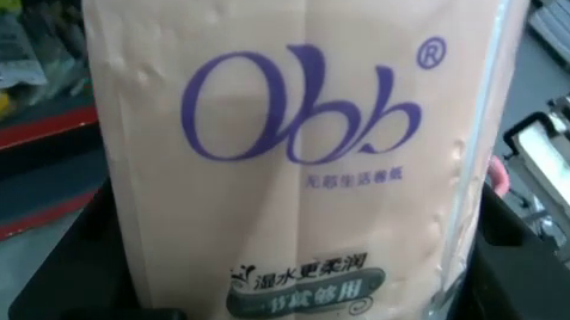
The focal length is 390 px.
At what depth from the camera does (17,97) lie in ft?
2.37

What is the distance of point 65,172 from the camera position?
1.10 metres

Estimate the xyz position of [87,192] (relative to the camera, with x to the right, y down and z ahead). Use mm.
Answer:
(-578, 98, 1108)

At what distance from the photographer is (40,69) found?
730 mm

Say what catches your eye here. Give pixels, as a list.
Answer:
- pack (304, 130)

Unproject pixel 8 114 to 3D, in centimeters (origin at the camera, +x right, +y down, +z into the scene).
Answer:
(-54.0, -8.9, 72.0)

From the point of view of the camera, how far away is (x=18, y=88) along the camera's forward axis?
0.72m

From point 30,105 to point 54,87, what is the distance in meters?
0.06

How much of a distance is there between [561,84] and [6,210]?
356.2cm

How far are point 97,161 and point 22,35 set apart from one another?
47.9cm

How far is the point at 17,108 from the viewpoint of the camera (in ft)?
2.38

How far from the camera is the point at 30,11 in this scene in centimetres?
80.4

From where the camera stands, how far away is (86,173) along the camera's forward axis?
3.696ft

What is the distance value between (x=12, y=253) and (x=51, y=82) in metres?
0.57

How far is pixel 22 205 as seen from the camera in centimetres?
102.5
